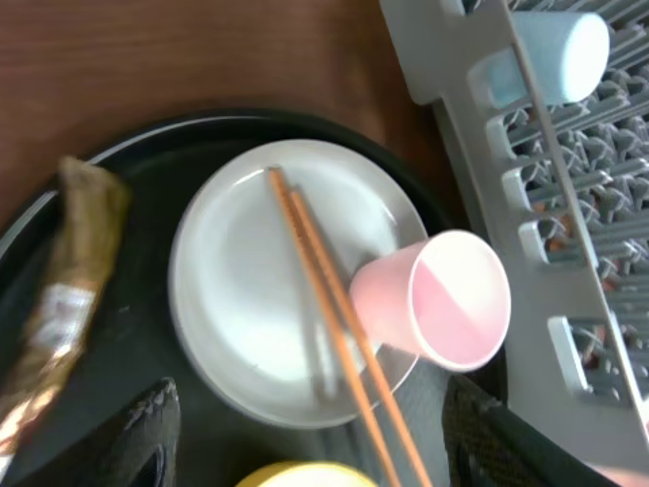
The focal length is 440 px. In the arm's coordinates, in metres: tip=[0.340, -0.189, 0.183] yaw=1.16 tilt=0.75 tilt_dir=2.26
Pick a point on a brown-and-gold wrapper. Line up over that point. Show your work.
Brown-and-gold wrapper: pixel (95, 195)
Going straight down, the gripper lands at: (195, 356)
Offset right in the image ≈ -0.059 m
Offset up in the image ≈ 0.086 m
Image right, in the arm's axes = (cos(yaw), sin(yaw)) = (cos(1.16), sin(1.16)) = (0.399, 0.917)
Image up, in the arm's axes = (-sin(yaw), cos(yaw)) = (-0.917, 0.399)
Move = offset right × image right + offset up × image up = -0.059 × (0.399, 0.917) + 0.086 × (-0.917, 0.399) = (-0.102, -0.020) m
Target = tip + move = (0.340, -0.189) + (-0.102, -0.020) = (0.238, -0.209) m
Distance to move = √((-0.102)² + (-0.020)²) = 0.104 m
Lined up before moving (within 0.02 m)? 0.104 ≥ 0.02, so no
